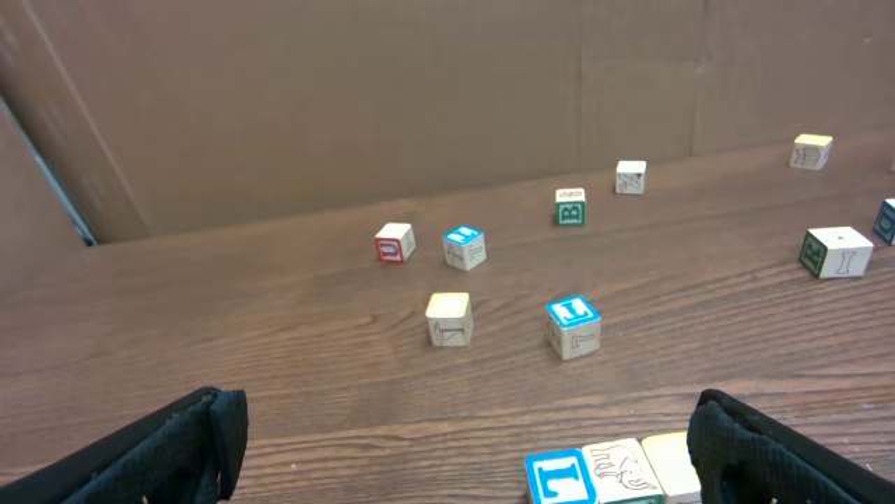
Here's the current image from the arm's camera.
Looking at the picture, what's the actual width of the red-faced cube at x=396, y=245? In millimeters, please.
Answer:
40
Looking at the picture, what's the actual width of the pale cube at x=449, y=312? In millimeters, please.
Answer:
33
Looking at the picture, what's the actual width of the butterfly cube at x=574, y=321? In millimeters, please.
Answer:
36
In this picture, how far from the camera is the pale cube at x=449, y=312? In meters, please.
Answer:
0.338
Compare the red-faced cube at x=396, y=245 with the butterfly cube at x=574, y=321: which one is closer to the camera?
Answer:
butterfly cube
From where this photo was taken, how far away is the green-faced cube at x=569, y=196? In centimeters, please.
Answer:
47.3
